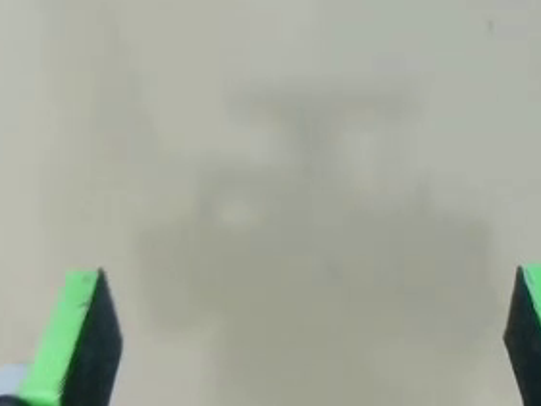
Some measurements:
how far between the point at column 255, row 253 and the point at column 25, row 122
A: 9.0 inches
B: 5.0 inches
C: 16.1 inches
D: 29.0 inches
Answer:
B
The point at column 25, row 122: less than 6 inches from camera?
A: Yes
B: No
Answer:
B
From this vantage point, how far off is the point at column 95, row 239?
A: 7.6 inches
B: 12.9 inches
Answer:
B
